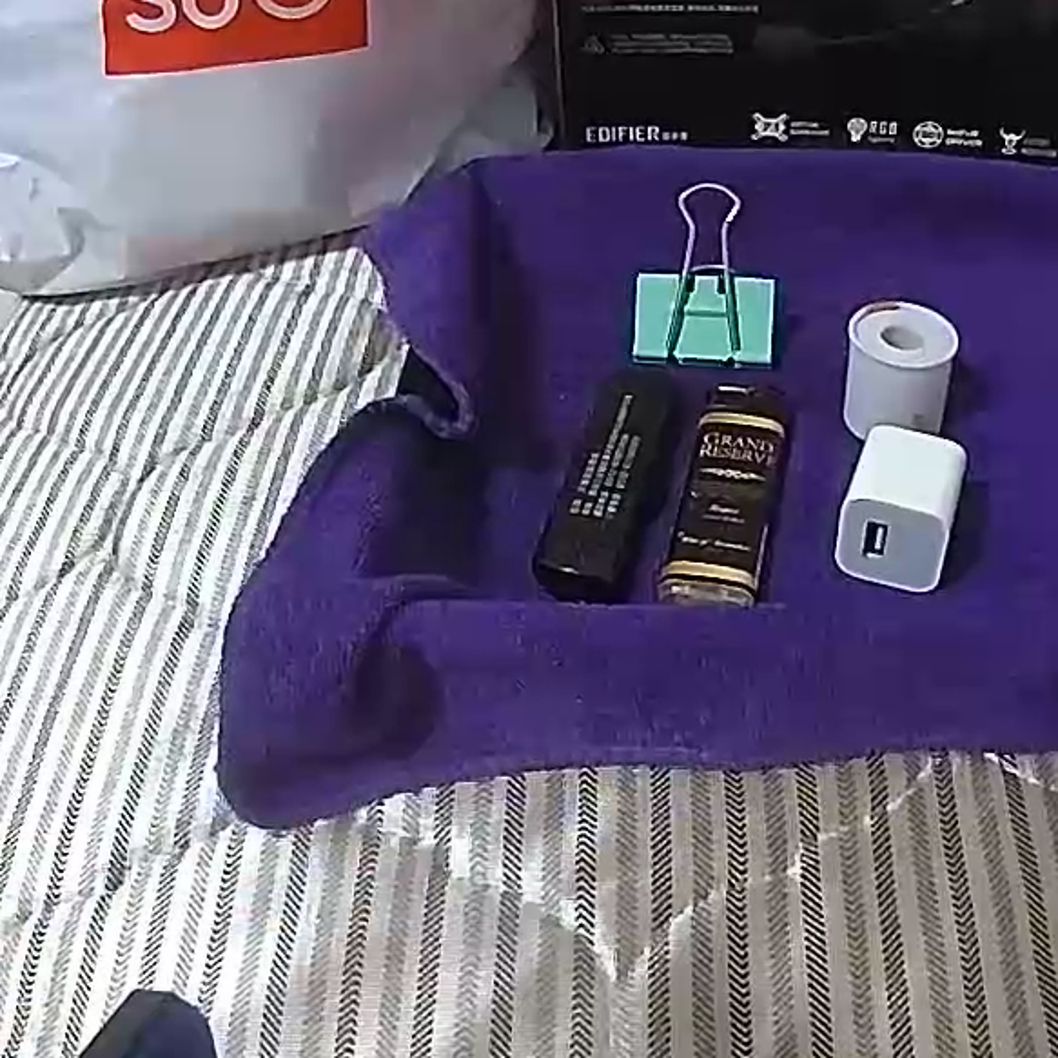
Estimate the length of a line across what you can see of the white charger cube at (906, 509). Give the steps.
True size ~ 2.6 cm
Endpoints: (846, 494), (953, 521)
Size in the image = sqrt((953 - 846)**2 + (521 - 494)**2) = 110 px
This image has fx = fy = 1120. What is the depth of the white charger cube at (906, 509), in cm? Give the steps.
Distance from the camera = focal length * true size / size in the image = 1120 * 2.6 / 110 = 26.5 cm
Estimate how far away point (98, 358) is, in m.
0.346
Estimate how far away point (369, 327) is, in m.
0.348
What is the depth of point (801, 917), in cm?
22.3
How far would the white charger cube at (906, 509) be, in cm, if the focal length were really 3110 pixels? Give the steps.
Distance from the camera = focal length * true size / size in the image = 3110 * 2.6 / 110 = 73.5 cm
